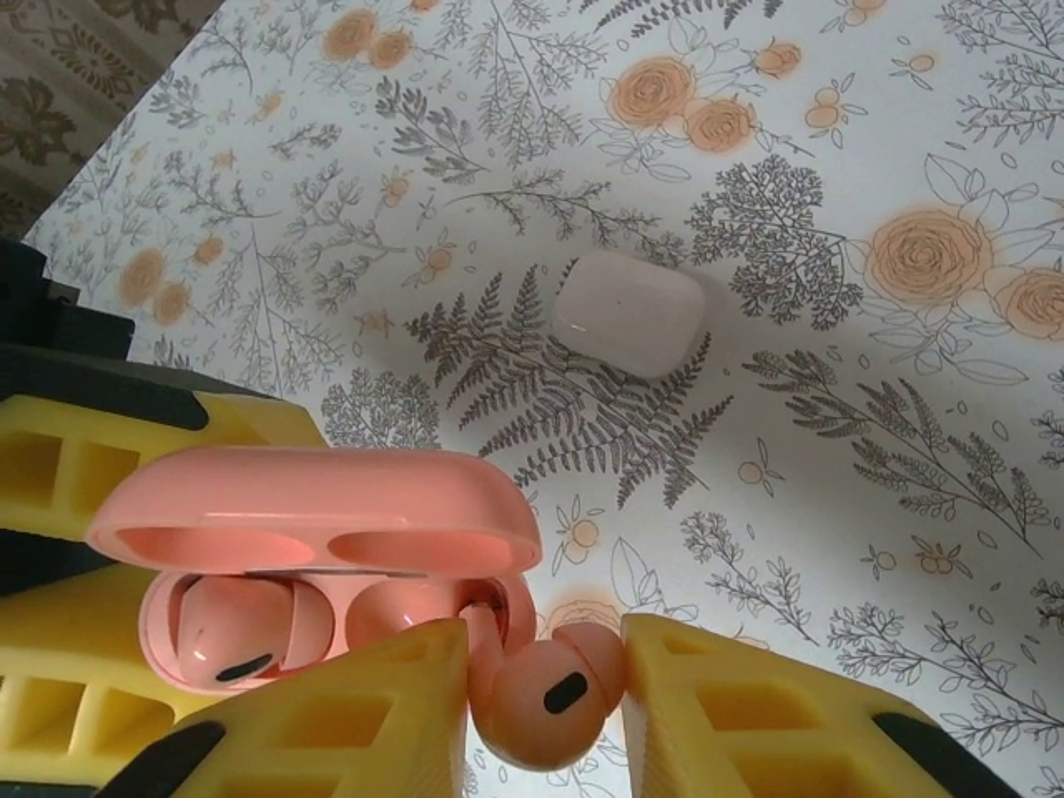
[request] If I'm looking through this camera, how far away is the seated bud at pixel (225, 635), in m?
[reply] 0.089 metres
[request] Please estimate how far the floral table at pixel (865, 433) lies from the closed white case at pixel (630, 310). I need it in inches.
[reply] 3.8 inches
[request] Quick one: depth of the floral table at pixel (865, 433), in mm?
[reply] 230 millimetres
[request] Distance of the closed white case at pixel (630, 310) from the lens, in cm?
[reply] 25.7 centimetres
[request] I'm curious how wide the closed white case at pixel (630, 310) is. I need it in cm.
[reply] 5.7 centimetres
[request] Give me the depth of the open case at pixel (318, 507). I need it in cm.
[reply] 8.1 centimetres
